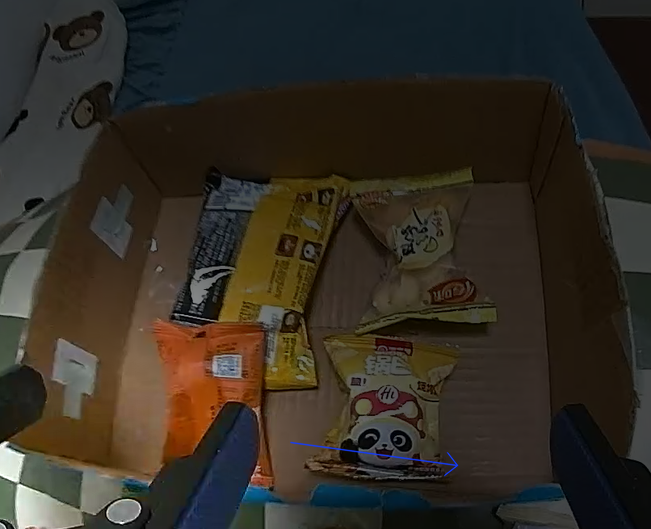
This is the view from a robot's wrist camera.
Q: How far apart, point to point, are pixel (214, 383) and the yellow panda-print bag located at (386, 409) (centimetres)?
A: 10.4 centimetres
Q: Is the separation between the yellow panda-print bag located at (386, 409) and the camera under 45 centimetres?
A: yes
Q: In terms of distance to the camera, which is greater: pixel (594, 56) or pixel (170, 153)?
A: pixel (594, 56)
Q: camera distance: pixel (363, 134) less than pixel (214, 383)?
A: no
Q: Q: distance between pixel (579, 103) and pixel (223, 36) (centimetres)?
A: 88.7 centimetres
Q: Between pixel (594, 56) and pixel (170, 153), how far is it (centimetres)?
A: 86.8 centimetres
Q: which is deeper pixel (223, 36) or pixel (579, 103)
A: pixel (223, 36)
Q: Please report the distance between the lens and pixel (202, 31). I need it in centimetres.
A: 123.3 centimetres
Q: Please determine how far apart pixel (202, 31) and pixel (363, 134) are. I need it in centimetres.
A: 111.0 centimetres
